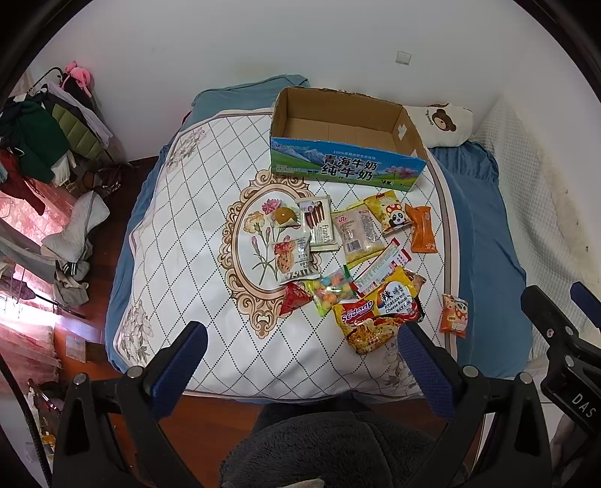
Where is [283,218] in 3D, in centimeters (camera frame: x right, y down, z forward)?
(-4.2, -7.5, 47.6)

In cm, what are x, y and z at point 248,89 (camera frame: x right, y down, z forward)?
(-32.1, -97.1, 108.3)

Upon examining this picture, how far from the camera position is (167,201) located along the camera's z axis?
484mm

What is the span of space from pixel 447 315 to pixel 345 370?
247 millimetres

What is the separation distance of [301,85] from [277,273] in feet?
3.886

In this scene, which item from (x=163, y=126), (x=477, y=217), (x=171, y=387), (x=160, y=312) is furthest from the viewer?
(x=163, y=126)

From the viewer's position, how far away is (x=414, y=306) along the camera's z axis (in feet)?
1.307

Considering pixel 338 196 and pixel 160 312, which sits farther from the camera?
pixel 338 196

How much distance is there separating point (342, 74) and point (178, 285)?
1344 mm

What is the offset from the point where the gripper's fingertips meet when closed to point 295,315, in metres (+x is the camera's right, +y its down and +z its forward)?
(-0.015, 0.081, 0.295)

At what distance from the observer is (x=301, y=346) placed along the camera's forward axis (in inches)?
15.96

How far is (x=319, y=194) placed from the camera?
0.498 meters

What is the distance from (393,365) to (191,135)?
2.733 ft

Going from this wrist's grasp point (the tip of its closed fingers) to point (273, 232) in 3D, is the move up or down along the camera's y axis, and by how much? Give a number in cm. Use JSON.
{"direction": "up", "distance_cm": 8.0}

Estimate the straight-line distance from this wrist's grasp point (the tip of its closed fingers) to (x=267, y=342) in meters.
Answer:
0.315

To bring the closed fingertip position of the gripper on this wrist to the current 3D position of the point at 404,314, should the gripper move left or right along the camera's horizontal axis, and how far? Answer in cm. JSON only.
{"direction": "right", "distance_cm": 18.9}

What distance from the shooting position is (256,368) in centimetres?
40.3

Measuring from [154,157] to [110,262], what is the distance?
100.0 cm

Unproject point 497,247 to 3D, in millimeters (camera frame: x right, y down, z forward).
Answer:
(948, -35, 831)

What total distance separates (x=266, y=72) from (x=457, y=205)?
4.086ft

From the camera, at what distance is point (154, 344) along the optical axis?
0.391 metres

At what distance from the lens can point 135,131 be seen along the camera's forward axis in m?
1.308

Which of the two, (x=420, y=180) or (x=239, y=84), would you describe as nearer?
(x=420, y=180)

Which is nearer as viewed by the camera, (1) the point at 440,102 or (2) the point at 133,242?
(2) the point at 133,242

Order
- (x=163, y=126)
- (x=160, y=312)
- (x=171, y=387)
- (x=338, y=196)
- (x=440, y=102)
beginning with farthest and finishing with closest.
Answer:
(x=163, y=126) > (x=440, y=102) > (x=338, y=196) > (x=160, y=312) > (x=171, y=387)

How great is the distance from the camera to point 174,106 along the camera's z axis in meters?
1.184

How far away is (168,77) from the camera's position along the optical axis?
37.71 inches
